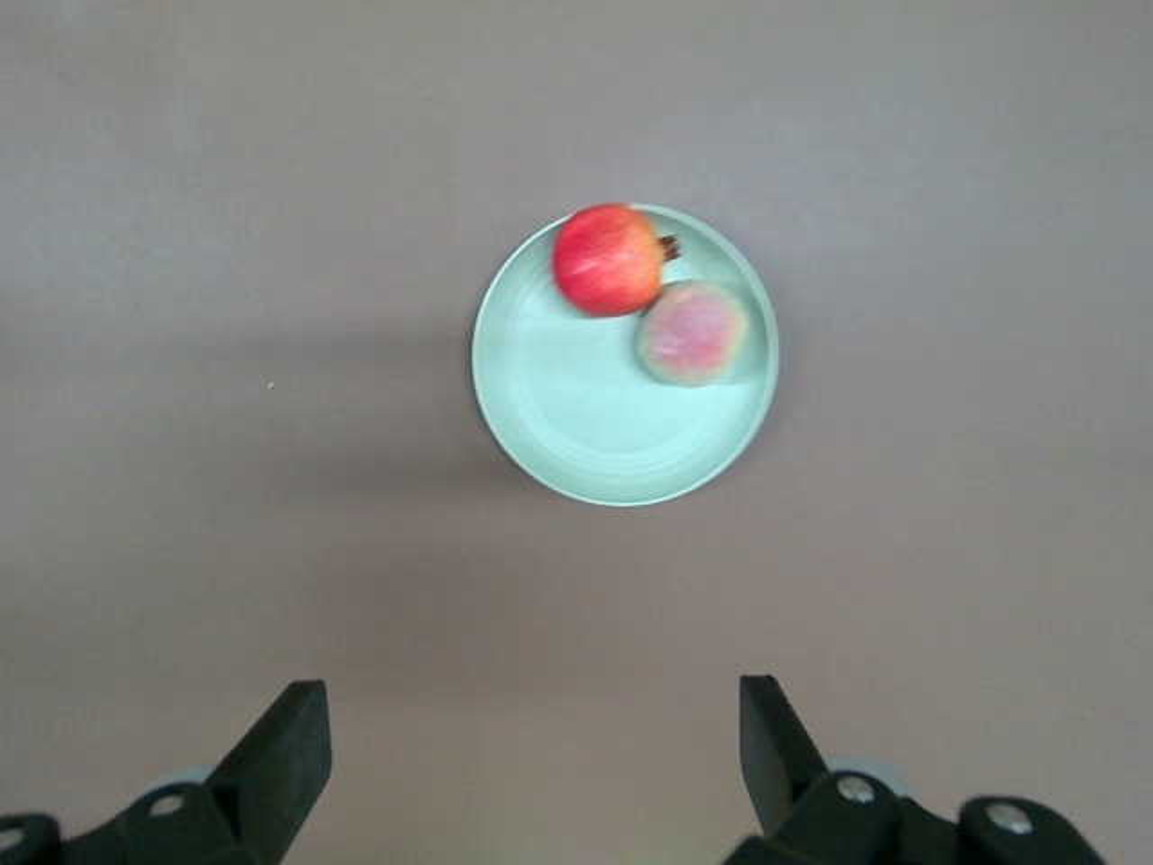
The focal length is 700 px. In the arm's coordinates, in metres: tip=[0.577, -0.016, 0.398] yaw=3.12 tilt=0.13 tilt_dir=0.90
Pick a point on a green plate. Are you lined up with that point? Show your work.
Green plate: at (595, 433)
Going straight down, the gripper lands at: (601, 402)
Gap right in the image ≈ -0.004 m
Gap up in the image ≈ -0.024 m
Image right, in the arm's axes = (cos(yaw), sin(yaw)) = (cos(3.12), sin(3.12)) = (-1.000, 0.022)
Image up, in the arm's axes = (-sin(yaw), cos(yaw)) = (-0.022, -1.000)
Move = gap right × image right + gap up × image up = -0.004 × (-1.000, 0.022) + (-0.024) × (-0.022, -1.000) = (0.005, 0.024) m
Target = tip + move = (0.577, -0.016) + (0.005, 0.024) = (0.582, 0.008) m
Distance to move = √(0.005² + 0.024²) = 0.025 m
Lined up (within 0.02 m)? 0.025 ≥ 0.02, so no
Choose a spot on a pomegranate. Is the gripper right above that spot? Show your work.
Pomegranate: at (608, 260)
Going straight down, the gripper lands at: (601, 402)
Gap right in the image ≈ 0.009 m
Gap up in the image ≈ 0.106 m
Image right, in the arm's axes = (cos(yaw), sin(yaw)) = (cos(3.12), sin(3.12)) = (-1.000, 0.022)
Image up, in the arm's axes = (-sin(yaw), cos(yaw)) = (-0.022, -1.000)
Move = gap right × image right + gap up × image up = 0.009 × (-1.000, 0.022) + 0.106 × (-0.022, -1.000) = (-0.011, -0.106) m
Target = tip + move = (0.577, -0.016) + (-0.011, -0.106) = (0.566, -0.122) m
Distance to move = √((-0.011)² + (-0.106)²) = 0.107 m
Lined up (within 0.02 m)? 0.107 ≥ 0.02, so no
